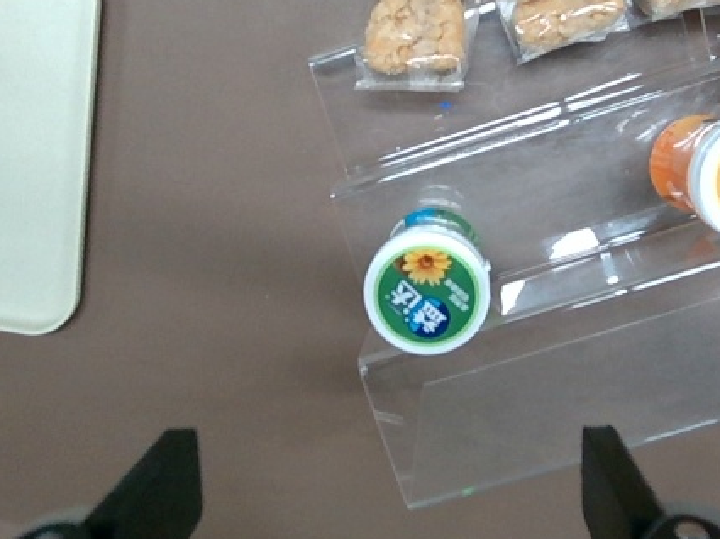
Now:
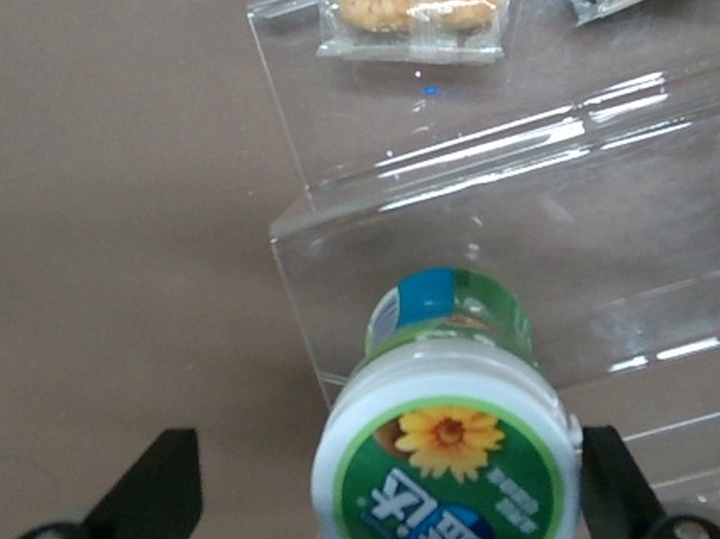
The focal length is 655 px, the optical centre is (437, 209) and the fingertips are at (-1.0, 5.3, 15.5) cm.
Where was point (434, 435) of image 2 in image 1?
[420, 263]
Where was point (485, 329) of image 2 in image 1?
[448, 225]
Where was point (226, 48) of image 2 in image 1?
[292, 84]
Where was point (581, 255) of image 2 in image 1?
[510, 200]
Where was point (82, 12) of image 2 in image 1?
[199, 64]
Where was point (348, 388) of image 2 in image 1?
[380, 248]
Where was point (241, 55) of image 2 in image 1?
[302, 88]
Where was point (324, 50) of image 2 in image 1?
[358, 85]
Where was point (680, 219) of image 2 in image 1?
[565, 178]
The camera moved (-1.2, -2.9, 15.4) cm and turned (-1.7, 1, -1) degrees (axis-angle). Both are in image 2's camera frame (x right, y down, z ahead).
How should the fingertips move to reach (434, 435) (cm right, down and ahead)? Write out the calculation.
Match in image 1: (420, 263)
Lens distortion: small
Without the rotation = (420, 263) rotated by (1.7, -1, 1) degrees = (408, 243)
Disparity in y = 243 - 435 = -192 px
Pixels from centre = 243 - 209 = 34 px
Depth = (focal length * move down - pixels from centre * move ahead) / disparity = (655 * (-2.9) - 34 * 15.4) / (-192) = (-1899.5 - 523.6) / (-192) = -2423.1 / (-192) = 12.6 cm
Right of the camera = (x - centre x) * depth / focal length = (434 - 437) * 12.6 / 655 = -0.1 cm
Down from the camera = (y - centre y) * depth / focal length = (435 - 209) * 12.6 / 655 = 4.3 cm
From the fingertips = (right, down, depth) - fingertips = (-0.1, 4.3, 12.6) - (-1.0, 5.3, 15.5) = (0.9, -1.0, -2.9) cm
Between the fingers? maybe
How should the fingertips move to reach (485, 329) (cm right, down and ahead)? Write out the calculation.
Match in image 1: (448, 225)
Lens distortion: small
Without the rotation = (448, 225) rotated by (1.7, -1, 1) degrees = (436, 206)
Disparity in y = 206 - 329 = -123 px
Pixels from centre = 206 - 209 = -3 px
Depth = (focal length * move down - pixels from centre * move ahead) / disparity = (655 * (-2.9) - (-3) * 15.4) / (-123) = (-1899.5 - (-46.2)) / (-123) = -1853.3 / (-123) = 15.1 cm
Right of the camera = (x - centre x) * depth / focal length = (485 - 437) * 15.1 / 655 = 1.1 cm
Down from the camera = (y - centre y) * depth / focal length = (329 - 209) * 15.1 / 655 = 2.8 cm
From the fingertips = (right, down, depth) - fingertips = (1.1, 2.8, 15.1) - (-1.0, 5.3, 15.5) = (2.1, -2.5, -0.4) cm
Between the fingers? no
